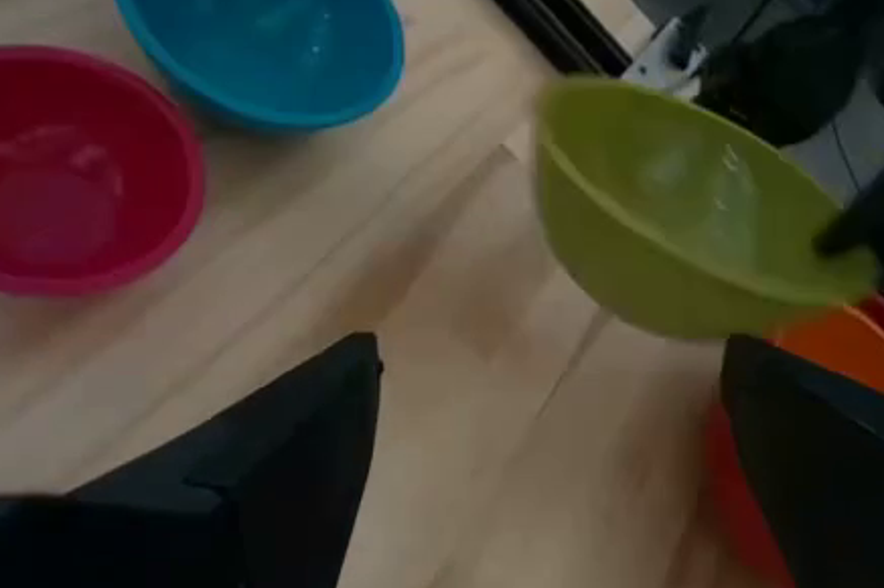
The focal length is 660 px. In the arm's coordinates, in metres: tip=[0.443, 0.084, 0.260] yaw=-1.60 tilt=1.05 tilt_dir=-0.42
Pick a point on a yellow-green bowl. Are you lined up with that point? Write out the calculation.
Yellow-green bowl: pixel (686, 209)
Spot straight below the gripper: (212, 560)
Offset right in the picture ≈ 0.187 m
Offset up in the picture ≈ 0.185 m
Picture right, in the arm's axes = (cos(yaw), sin(yaw)) = (cos(-1.60), sin(-1.60)) = (-0.029, -1.000)
Picture up, in the arm's axes = (-sin(yaw), cos(yaw)) = (1.000, -0.029)
Move = offset right × picture right + offset up × picture up = 0.187 × (-0.029, -1.000) + 0.185 × (1.000, -0.029) = (0.180, -0.192) m
New position = tip + move = (0.443, 0.084) + (0.180, -0.192) = (0.623, -0.108) m
Length of the move = √(0.180² + (-0.192)²) = 0.263 m
Lined up (within 0.02 m)? 0.263 ≥ 0.02, so no
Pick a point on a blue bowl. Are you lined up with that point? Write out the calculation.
Blue bowl: pixel (260, 11)
Spot straight below the gripper: (212, 560)
Offset right in the picture ≈ -0.053 m, after correcting for the viewing angle (in raw pixels, the point is right of the landing spot)
Offset up in the picture ≈ 0.289 m
Picture right, in the arm's axes = (cos(yaw), sin(yaw)) = (cos(-1.60), sin(-1.60)) = (-0.029, -1.000)
Picture up, in the arm's axes = (-sin(yaw), cos(yaw)) = (1.000, -0.029)
Move = offset right × picture right + offset up × picture up = -0.053 × (-0.029, -1.000) + 0.289 × (1.000, -0.029) = (0.291, 0.045) m
New position = tip + move = (0.443, 0.084) + (0.291, 0.045) = (0.734, 0.129) m
Length of the move = √(0.291² + 0.045²) = 0.294 m
Lined up (within 0.02 m)? 0.294 ≥ 0.02, so no
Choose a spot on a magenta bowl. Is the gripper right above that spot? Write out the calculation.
Magenta bowl: pixel (33, 169)
Spot straight below the gripper: (212, 560)
Offset right in the picture ≈ -0.122 m
Offset up in the picture ≈ 0.154 m
Picture right, in the arm's axes = (cos(yaw), sin(yaw)) = (cos(-1.60), sin(-1.60)) = (-0.029, -1.000)
Picture up, in the arm's axes = (-sin(yaw), cos(yaw)) = (1.000, -0.029)
Move = offset right × picture right + offset up × picture up = -0.122 × (-0.029, -1.000) + 0.154 × (1.000, -0.029) = (0.158, 0.118) m
New position = tip + move = (0.443, 0.084) + (0.158, 0.118) = (0.601, 0.202) m
Length of the move = √(0.158² + 0.118²) = 0.197 m
Lined up (within 0.02 m)? 0.197 ≥ 0.02, so no
